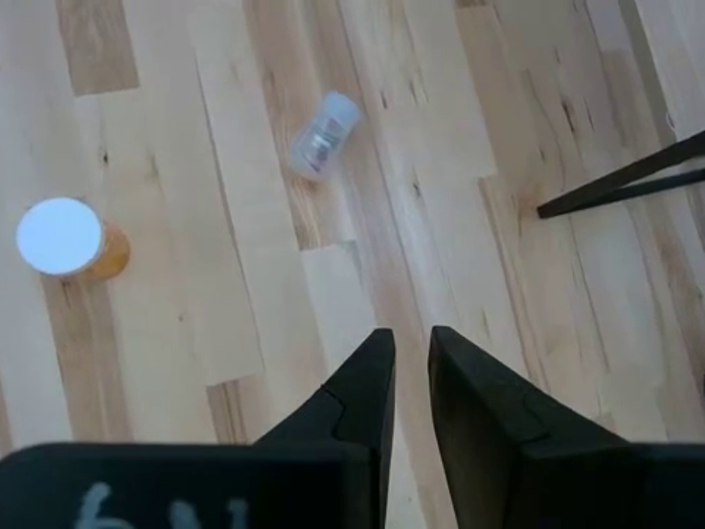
Let me know the depth of the spot at (x=525, y=282). A rough figure will do. -> 39 cm.
From the viewpoint of this shot, is the spot at (x=332, y=384) under 4 cm away? Yes or no? -> No.
What is the distance between the camera and the spot at (x=184, y=247)? A rough figure will do. -> 35 cm.
Please estimate how far the spot at (x=184, y=247) lies from the spot at (x=532, y=188). A rough figure will do. -> 28 cm.
Give the depth of the spot at (x=232, y=312) relative to the camera. A rough figure will do. -> 35 cm.
Let me know the depth of the spot at (x=532, y=188). A rough figure will do. -> 40 cm.
